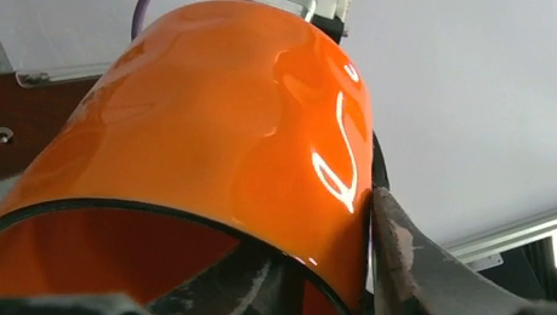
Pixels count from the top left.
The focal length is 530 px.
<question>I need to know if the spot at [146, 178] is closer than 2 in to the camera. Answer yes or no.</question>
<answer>no</answer>
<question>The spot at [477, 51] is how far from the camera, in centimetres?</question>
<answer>Somewhere near 76.2 cm.</answer>
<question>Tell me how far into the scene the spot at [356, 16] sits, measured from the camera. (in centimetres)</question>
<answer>Depth: 73.3 cm.</answer>
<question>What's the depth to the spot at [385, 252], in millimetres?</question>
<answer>Maybe 100 mm.</answer>
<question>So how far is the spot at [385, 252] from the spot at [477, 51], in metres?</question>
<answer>I get 0.742 m.</answer>
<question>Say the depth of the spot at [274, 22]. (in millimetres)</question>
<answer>The spot at [274, 22] sits about 142 mm away.</answer>
